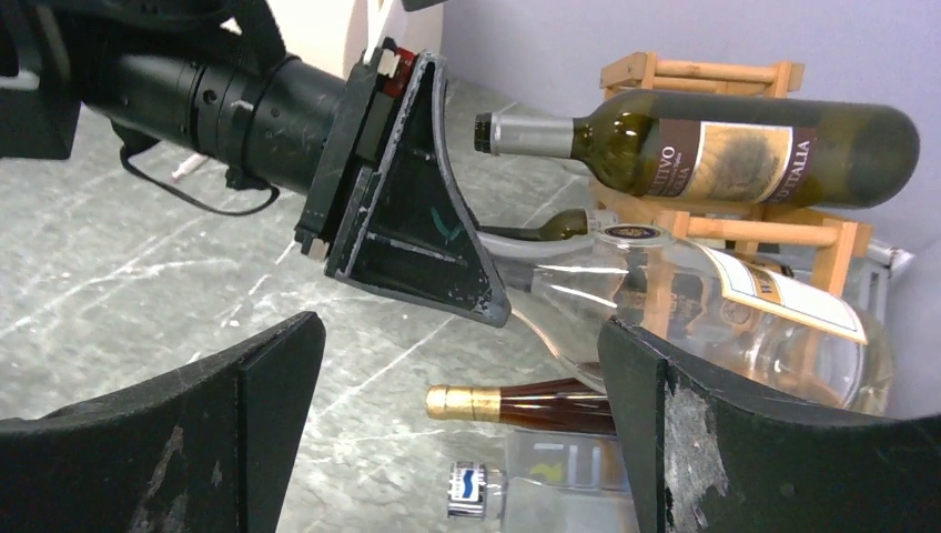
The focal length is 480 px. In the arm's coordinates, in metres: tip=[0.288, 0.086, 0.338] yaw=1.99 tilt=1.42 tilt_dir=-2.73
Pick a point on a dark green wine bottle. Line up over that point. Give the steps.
Dark green wine bottle: at (721, 144)
Going straight down, the gripper lands at: (459, 477)
Offset right in the picture ~ 0.164 m
Offset up in the picture ~ 0.164 m
Picture right, in the arm's axes = (cos(yaw), sin(yaw)) = (cos(1.99), sin(1.99)) = (-0.407, 0.913)
Picture up, in the arm's axes = (-sin(yaw), cos(yaw)) = (-0.913, -0.407)
Move = offset right * picture right + offset up * picture up = 0.164 * (-0.407, 0.913) + 0.164 * (-0.913, -0.407) = (-0.216, 0.083) m
New position = tip + move = (0.288, 0.086) + (-0.216, 0.083) = (0.072, 0.169) m
Length of the move = sqrt((-0.216)**2 + 0.083**2) = 0.231 m
Lined up before moving (within 0.02 m)? 0.231 >= 0.02, so no
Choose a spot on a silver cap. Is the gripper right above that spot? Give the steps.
Silver cap: at (477, 491)
Going straight down, the gripper lands at: (459, 477)
Offset right in the picture ~ 0.012 m
Offset up in the picture ~ -0.028 m
Picture right, in the arm's axes = (cos(yaw), sin(yaw)) = (cos(1.99), sin(1.99)) = (-0.407, 0.913)
Picture up, in the arm's axes = (-sin(yaw), cos(yaw)) = (-0.913, -0.407)
Move = offset right * picture right + offset up * picture up = 0.012 * (-0.407, 0.913) + (-0.028) * (-0.913, -0.407) = (0.021, 0.022) m
New position = tip + move = (0.288, 0.086) + (0.021, 0.022) = (0.309, 0.108) m
Length of the move = sqrt(0.021**2 + 0.022**2) = 0.030 m
Lined up (within 0.02 m)? 0.030 >= 0.02, so no
